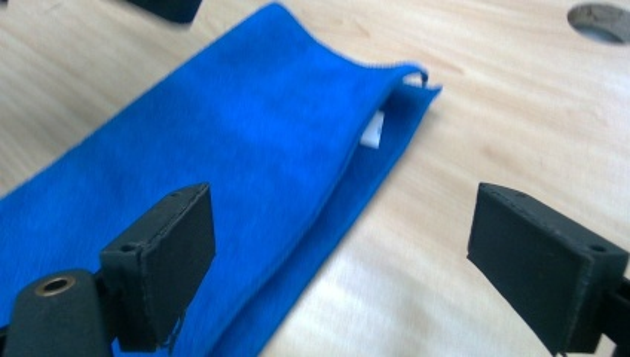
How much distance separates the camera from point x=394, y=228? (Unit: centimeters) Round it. 16
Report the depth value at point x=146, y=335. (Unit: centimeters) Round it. 7
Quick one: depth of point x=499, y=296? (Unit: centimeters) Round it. 14
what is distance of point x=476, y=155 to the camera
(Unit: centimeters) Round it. 18
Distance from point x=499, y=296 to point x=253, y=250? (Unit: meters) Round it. 0.11
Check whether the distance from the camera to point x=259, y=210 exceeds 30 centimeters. No.
